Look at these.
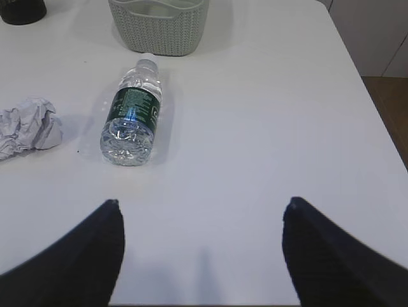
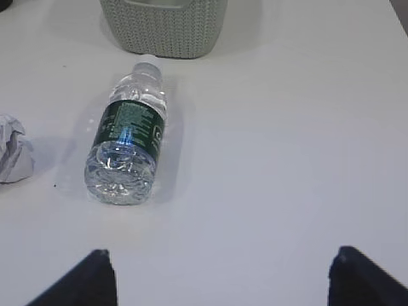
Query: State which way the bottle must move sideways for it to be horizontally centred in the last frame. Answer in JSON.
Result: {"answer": "right"}
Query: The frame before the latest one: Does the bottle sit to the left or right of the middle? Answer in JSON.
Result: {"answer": "left"}
